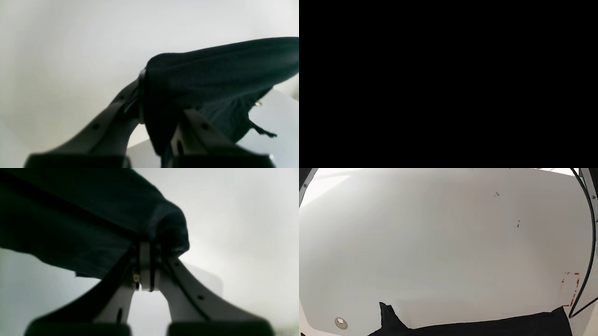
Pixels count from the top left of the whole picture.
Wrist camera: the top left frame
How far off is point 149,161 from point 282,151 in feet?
2.036

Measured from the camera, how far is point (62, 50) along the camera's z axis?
40.6 cm

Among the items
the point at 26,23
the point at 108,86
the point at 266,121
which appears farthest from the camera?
the point at 266,121

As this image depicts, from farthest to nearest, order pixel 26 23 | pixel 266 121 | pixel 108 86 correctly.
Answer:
pixel 266 121
pixel 108 86
pixel 26 23

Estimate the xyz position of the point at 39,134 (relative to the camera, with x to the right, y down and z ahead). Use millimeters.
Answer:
(-455, 200, 507)

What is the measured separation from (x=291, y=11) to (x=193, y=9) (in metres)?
0.618

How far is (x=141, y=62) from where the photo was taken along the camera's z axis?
1.642 feet

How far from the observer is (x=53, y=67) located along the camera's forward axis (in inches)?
16.59

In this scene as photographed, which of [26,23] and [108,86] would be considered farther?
[108,86]

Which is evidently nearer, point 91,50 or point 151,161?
point 91,50

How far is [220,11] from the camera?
525 millimetres

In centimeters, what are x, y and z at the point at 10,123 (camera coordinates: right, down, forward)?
(-51.6, 13.7, 45.0)

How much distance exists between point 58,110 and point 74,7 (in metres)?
0.377

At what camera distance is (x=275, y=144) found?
0.595m

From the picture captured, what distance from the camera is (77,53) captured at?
0.422 metres

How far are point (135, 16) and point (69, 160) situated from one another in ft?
1.535

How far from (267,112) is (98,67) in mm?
952

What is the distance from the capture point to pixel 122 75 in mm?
501

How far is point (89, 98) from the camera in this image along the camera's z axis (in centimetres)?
50.7

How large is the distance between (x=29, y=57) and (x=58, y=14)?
0.531 ft

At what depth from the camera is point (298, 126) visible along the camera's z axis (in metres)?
0.641

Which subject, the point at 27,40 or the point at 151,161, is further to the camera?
the point at 151,161

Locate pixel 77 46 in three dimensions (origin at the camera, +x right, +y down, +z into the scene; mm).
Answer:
(-242, -128, 414)
